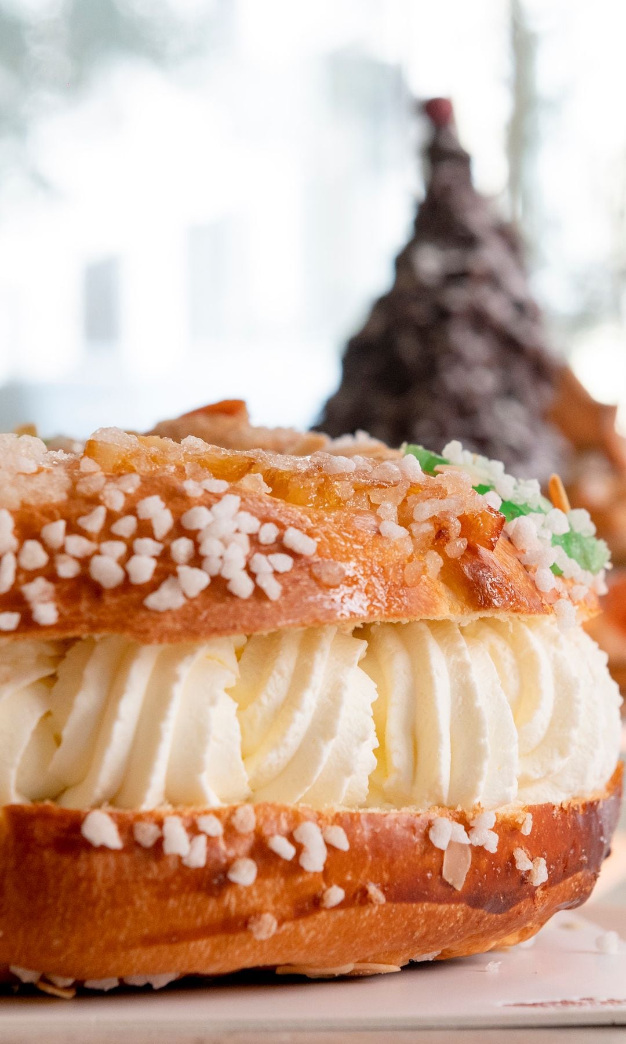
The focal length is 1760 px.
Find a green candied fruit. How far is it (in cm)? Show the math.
Location: (568, 541)
Edges: (407, 445), (605, 564)
Size in the image = √((605 - 407)² + (564 - 445)²) = 231 px
Real size ≈ 3.2 cm
Depth = focal length · real size / size in the image = 1760 · 3.2 / 231 = 24.4 cm
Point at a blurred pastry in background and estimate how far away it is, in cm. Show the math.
Location: (455, 333)
Edges: (439, 98), (470, 449)
Size in the image = √((470 - 439)² + (449 - 98)²) = 352 px
Real size ≈ 10.2 cm
Depth = focal length · real size / size in the image = 1760 · 10.2 / 352 = 51.0 cm
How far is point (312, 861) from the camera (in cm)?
20.7
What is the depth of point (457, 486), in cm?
22.2
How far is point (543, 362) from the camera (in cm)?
53.1
